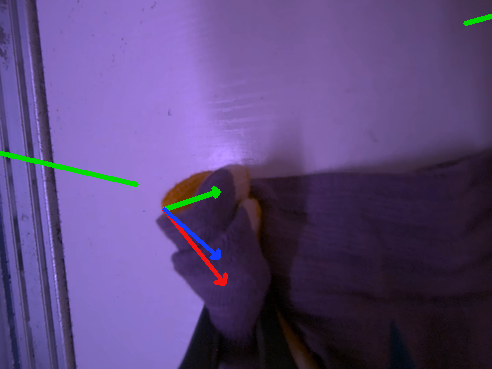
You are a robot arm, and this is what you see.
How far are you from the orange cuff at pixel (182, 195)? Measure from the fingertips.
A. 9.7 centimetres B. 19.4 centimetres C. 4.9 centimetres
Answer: C. 4.9 centimetres
